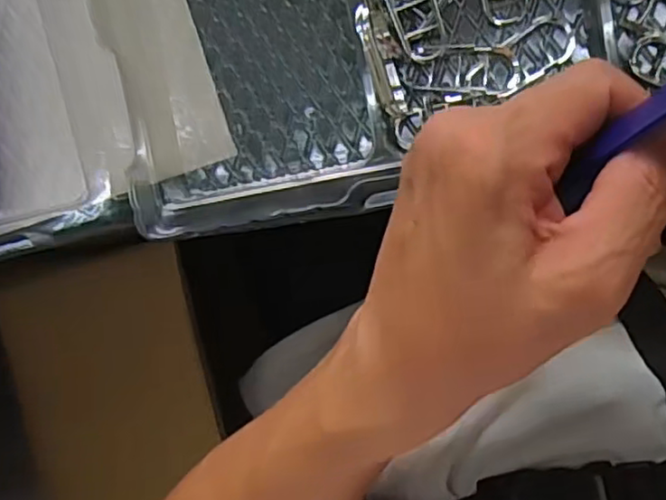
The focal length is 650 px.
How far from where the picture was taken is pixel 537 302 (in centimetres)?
18.3

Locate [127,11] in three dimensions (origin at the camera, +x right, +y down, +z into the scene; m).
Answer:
(-0.095, -0.113, 0.311)

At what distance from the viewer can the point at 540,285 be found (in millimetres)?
183

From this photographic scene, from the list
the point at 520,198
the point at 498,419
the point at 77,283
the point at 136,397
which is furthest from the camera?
the point at 136,397

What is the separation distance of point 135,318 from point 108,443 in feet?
0.374

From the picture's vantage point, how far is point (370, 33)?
27.5 centimetres

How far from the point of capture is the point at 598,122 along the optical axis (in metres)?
0.190

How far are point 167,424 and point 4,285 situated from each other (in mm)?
243

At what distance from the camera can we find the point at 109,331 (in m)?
0.630

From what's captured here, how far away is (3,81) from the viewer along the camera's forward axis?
0.348m

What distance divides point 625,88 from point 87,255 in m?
0.507

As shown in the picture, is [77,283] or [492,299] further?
[77,283]

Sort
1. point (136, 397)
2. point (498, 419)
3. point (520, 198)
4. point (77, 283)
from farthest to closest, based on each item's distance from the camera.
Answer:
point (136, 397) → point (77, 283) → point (498, 419) → point (520, 198)

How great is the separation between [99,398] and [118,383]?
2.2cm

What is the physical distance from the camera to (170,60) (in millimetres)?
318

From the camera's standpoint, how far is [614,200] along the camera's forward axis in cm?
18.1

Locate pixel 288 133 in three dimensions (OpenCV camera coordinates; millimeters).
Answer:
(-20, -56, 312)

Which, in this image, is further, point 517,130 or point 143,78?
point 143,78

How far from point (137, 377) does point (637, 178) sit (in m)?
0.571

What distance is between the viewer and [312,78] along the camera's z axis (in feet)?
1.009

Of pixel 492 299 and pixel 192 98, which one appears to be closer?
pixel 492 299

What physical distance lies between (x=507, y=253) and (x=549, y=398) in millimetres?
140

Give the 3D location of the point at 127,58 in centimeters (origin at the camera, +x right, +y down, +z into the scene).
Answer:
(-9.5, -9.0, 31.1)
